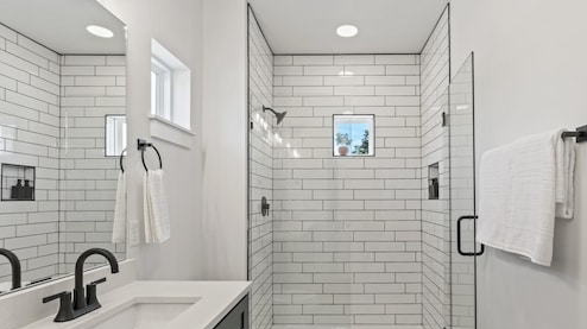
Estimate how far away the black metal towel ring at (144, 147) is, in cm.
179.0
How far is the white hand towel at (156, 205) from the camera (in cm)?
177.0
